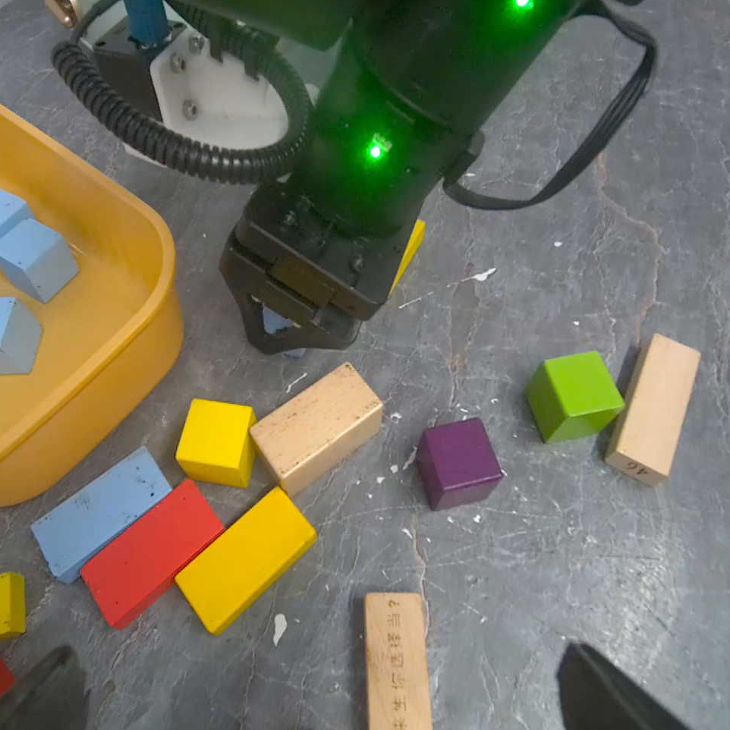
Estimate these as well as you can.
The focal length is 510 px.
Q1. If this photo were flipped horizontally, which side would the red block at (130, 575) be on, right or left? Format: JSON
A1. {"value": "right"}

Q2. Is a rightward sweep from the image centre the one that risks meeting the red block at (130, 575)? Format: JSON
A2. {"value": "no"}

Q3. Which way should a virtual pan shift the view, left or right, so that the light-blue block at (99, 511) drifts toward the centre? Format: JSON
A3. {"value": "left"}

